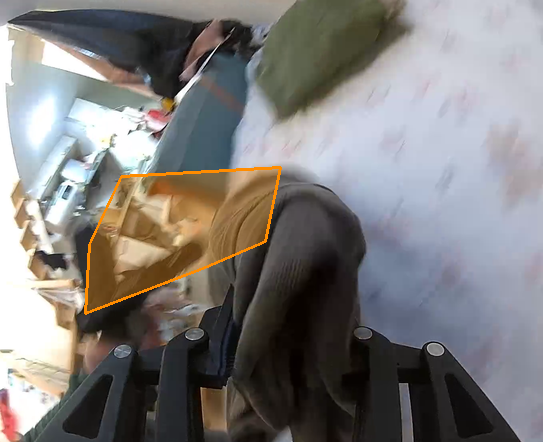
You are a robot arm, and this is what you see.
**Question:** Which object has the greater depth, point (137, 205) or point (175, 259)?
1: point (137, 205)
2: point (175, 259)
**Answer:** 1

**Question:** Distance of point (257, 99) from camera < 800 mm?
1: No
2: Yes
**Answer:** 2

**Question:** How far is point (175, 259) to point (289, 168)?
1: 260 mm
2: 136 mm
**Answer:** 1

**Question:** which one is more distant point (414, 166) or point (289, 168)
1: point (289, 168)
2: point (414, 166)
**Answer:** 1

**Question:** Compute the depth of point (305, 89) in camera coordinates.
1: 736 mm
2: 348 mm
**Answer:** 2

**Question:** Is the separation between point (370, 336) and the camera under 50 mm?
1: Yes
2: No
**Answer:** 2

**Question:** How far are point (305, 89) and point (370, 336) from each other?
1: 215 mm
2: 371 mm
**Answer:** 2

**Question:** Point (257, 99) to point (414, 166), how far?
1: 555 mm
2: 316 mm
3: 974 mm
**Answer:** 1

